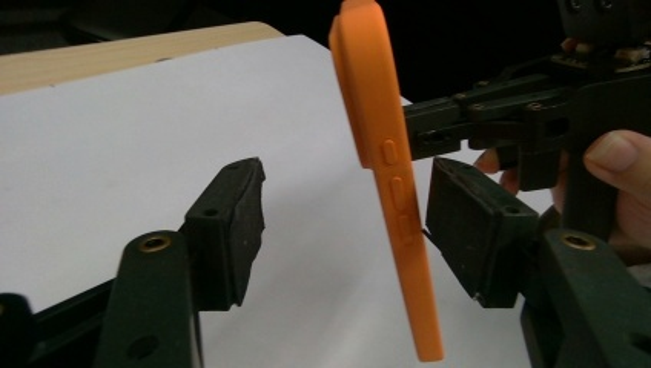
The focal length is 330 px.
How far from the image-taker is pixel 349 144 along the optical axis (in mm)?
403

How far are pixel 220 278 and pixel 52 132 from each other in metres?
0.306

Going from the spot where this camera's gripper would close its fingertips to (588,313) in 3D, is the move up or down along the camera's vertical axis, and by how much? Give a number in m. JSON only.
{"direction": "down", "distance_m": 0.019}

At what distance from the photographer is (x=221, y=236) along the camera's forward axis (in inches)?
2.93

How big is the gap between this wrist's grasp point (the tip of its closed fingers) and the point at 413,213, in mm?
21

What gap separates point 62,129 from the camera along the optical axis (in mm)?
292

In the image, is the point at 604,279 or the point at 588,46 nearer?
the point at 604,279

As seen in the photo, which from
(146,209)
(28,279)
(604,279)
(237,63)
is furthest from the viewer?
(237,63)

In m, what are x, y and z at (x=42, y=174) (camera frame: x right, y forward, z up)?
(-0.221, 0.258, 0.008)

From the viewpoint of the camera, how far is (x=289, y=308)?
0.244 m

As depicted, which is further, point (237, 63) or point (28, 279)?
point (237, 63)

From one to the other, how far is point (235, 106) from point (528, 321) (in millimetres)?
370

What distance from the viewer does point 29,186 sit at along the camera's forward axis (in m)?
0.248

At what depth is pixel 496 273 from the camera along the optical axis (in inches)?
3.10

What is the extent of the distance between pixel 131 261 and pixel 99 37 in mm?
942

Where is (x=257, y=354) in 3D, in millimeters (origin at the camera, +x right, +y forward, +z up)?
(-44, 217, -111)

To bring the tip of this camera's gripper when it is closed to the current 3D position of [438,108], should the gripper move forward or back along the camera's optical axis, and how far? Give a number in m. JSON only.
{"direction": "forward", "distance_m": 0.046}

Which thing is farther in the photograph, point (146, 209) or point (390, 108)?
point (146, 209)

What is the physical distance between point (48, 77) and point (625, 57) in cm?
48.4

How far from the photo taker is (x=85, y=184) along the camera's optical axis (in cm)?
26.2

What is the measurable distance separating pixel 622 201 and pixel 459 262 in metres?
0.142

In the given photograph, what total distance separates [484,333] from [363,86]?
264mm

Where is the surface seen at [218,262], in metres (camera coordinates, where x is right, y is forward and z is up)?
(-0.024, 0.076, -0.018)

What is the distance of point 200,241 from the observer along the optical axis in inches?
2.96

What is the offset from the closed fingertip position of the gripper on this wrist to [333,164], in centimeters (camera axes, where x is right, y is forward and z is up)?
(0.0, 25.8, 2.4)

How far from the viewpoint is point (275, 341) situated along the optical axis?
226 millimetres

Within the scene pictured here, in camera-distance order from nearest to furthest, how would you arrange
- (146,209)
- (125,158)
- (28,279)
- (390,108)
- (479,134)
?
(390,108)
(479,134)
(28,279)
(146,209)
(125,158)
